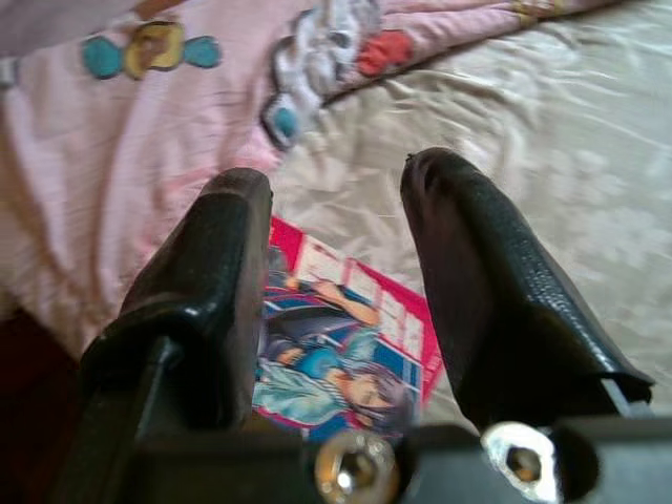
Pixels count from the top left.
Using depth, how far is the spot at pixel 425,26 from the book near 336,347? Tell me briefly. It's about 395 mm.
How far from the camera would you say the book near 336,347 is? Tell me briefly. Estimated at 345 mm.
Distance of the spot at pixel 455,214 from camera < 140 mm? Yes.
Distance from camera: which is greater, the spot at pixel 579,32 or the spot at pixel 147,162? Tell me briefly. The spot at pixel 579,32, by depth.
depth check: the spot at pixel 280,268 beyond the spot at pixel 425,26? No.
